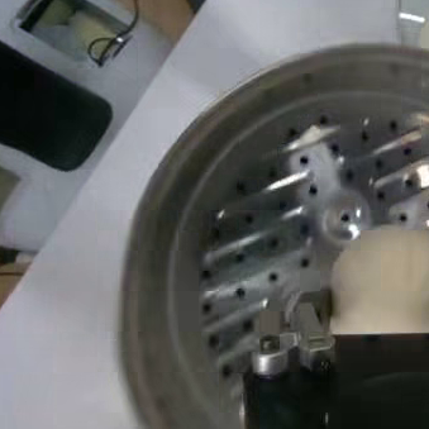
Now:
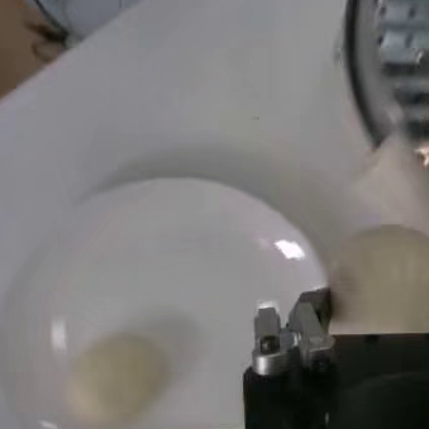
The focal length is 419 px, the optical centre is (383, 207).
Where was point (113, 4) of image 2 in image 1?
[49, 209]
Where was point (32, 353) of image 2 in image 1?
out of view
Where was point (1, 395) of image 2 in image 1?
out of view
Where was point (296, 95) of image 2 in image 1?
hidden
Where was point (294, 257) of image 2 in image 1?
out of view
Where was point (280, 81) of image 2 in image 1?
hidden
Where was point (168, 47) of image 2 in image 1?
[43, 347]
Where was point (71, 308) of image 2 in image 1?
out of view
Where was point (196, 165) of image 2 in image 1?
out of view
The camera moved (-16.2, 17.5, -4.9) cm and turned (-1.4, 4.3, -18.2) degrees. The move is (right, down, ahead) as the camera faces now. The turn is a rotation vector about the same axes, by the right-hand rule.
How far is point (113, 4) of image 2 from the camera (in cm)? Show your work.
Match in image 1: (49, 209)
Lens distortion: too large to triangulate
Depth ≈ 84.8 cm
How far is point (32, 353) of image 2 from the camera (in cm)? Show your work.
Match in image 1: out of view, so can't triangulate
Depth ≈ 39.4 cm
